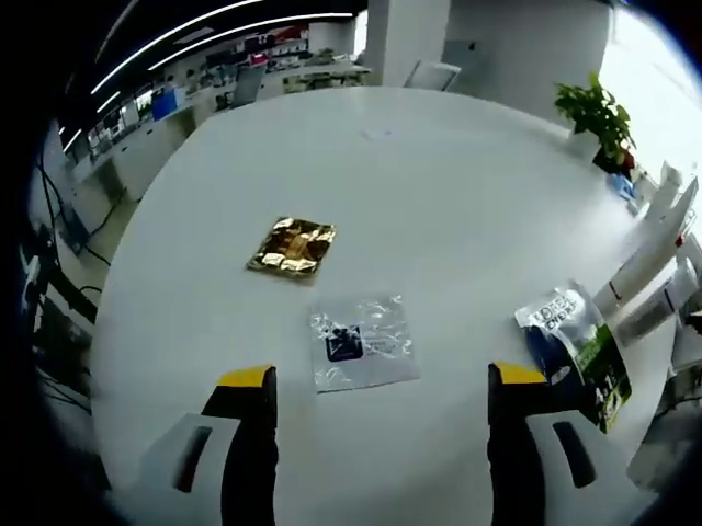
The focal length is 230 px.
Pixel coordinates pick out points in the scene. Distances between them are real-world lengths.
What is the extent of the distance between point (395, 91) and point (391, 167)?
25.08 inches

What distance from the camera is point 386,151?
0.306m

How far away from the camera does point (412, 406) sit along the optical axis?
0.121 m

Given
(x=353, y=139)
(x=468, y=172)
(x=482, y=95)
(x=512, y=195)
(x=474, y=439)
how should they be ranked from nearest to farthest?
(x=474, y=439) < (x=512, y=195) < (x=468, y=172) < (x=353, y=139) < (x=482, y=95)

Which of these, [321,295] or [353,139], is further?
[353,139]

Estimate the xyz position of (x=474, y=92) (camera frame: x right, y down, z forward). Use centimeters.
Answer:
(123.2, -217.2, 204.3)

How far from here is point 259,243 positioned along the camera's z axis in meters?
0.190

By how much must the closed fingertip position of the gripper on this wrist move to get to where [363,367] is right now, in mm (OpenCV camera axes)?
(-4, 11, 10)

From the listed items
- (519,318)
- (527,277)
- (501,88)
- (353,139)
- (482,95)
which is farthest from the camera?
(482,95)

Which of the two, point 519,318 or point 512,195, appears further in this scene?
point 512,195

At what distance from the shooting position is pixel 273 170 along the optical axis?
0.268 m

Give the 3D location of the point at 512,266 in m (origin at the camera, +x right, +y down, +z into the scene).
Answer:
(0.129, -0.002, 0.189)

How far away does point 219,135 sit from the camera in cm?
38.9

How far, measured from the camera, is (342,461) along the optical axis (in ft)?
0.321

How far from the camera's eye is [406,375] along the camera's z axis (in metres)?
0.133

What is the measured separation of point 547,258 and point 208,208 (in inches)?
15.45

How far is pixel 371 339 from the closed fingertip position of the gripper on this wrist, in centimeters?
2.3

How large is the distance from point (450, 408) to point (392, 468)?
5.2cm

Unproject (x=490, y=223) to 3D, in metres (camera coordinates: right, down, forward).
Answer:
(0.125, -0.049, 0.223)

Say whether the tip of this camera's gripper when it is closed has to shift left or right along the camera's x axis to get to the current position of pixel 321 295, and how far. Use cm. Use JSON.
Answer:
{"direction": "left", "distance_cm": 3.5}

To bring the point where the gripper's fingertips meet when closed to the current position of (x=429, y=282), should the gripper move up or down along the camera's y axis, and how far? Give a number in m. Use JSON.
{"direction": "up", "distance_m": 0.040}

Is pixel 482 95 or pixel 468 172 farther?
pixel 482 95

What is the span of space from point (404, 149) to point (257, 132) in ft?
1.012

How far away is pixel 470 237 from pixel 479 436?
0.562ft

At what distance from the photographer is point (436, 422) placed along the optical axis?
0.374ft

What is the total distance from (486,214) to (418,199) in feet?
0.258

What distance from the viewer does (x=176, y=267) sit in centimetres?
16.9
